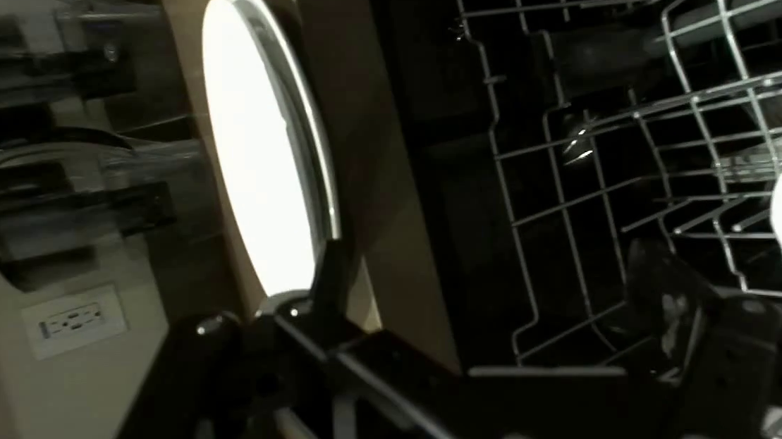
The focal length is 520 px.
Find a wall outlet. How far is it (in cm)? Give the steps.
Location: (79, 317)
Edges: (66, 295), (82, 346)
Apparent size = √((82 − 66)² + (346 − 295)²) = 53 px
Actual size ≈ 7.9 cm
Distance from the camera = focal length × actual size / apparent size = 520 × 7.9 / 53 = 77.5 cm
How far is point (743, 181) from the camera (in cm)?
41.4
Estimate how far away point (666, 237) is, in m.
0.455
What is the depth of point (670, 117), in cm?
42.5
